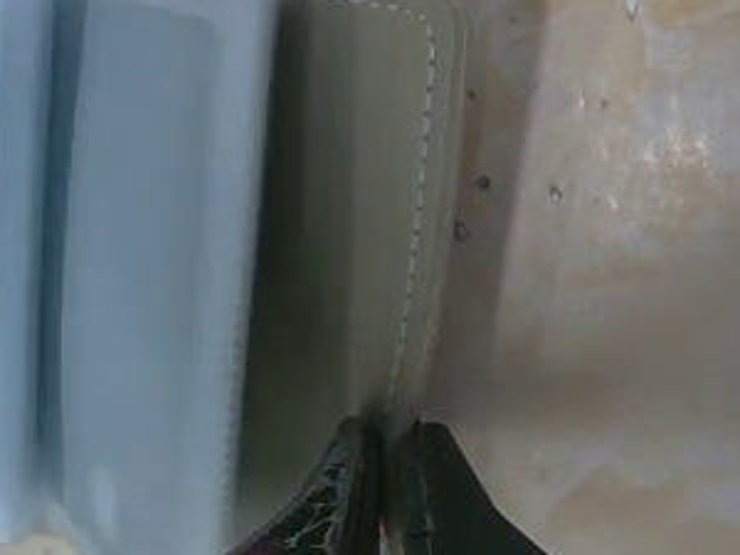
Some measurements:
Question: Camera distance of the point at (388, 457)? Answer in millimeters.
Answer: 148 millimetres

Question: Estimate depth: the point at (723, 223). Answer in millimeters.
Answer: 132 millimetres

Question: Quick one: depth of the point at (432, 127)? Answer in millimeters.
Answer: 143 millimetres

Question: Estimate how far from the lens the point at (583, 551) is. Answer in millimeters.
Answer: 149 millimetres

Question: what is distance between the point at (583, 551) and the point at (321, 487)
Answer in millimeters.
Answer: 52 millimetres

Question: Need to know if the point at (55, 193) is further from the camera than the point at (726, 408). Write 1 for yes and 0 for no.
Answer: 1

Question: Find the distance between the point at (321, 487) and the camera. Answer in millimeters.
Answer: 115 millimetres

